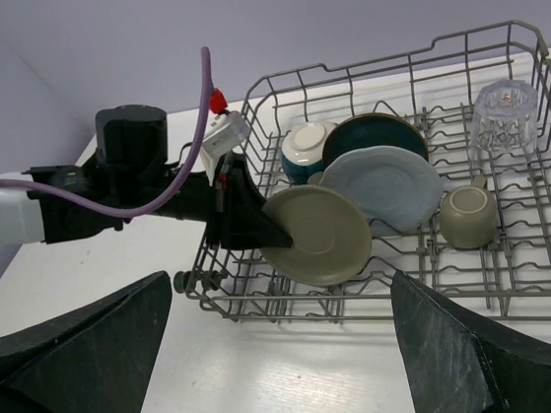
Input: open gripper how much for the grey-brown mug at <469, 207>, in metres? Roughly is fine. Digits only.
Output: 0.07
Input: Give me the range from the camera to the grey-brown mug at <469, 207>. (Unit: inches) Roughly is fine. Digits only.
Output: 17
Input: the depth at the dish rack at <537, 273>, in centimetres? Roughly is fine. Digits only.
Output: 43
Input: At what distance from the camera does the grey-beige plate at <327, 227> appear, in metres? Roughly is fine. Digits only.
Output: 0.46
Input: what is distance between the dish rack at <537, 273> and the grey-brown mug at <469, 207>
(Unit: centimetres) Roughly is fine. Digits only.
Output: 11
